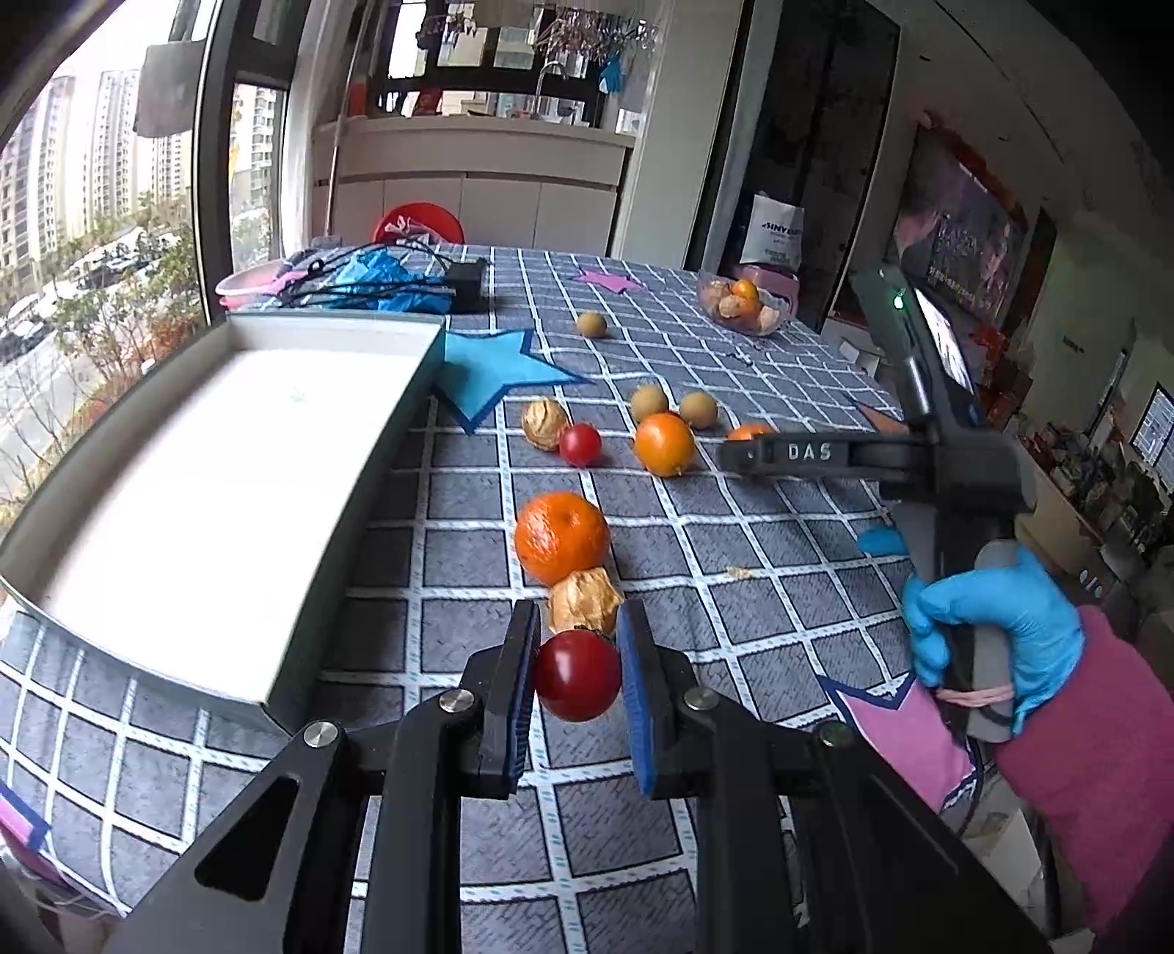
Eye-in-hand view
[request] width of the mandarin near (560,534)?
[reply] About 37 mm, judging by the image.
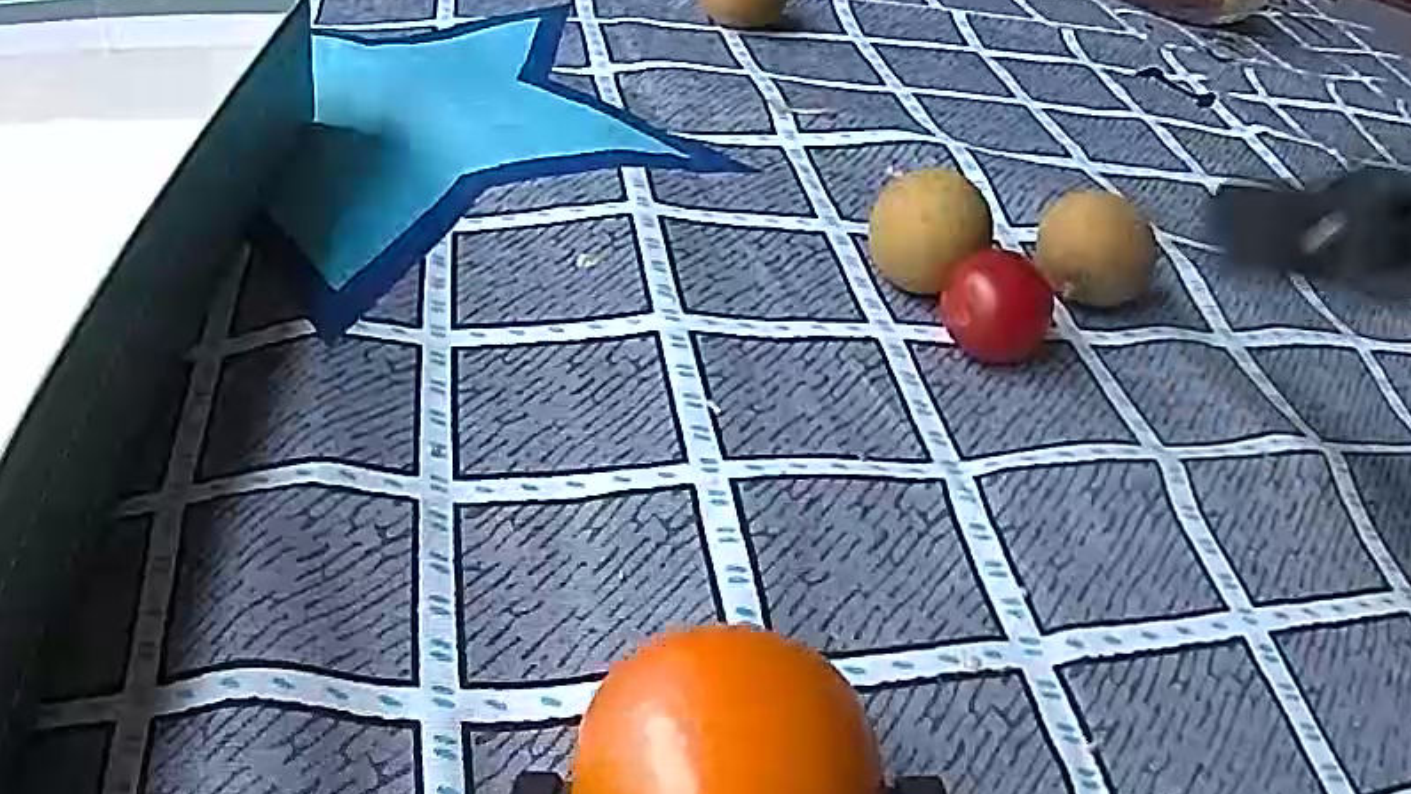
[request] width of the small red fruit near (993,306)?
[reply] About 22 mm, judging by the image.
